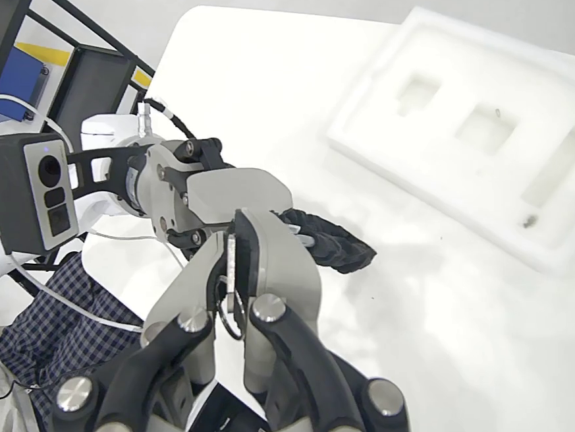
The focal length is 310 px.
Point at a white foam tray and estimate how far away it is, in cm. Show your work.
Location: (525, 146)
Endpoints: (445, 213), (543, 49)
Apparent size = sqrt((543 - 445)^2 + (213 - 49)^2) = 191 px
Actual size: about 22.1 cm
Distance from the camera = focal length * actual size / apparent size = 310 * 22.1 / 191 = 35.9 cm
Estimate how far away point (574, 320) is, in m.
0.314
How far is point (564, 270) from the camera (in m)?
0.324
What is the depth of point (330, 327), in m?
0.435
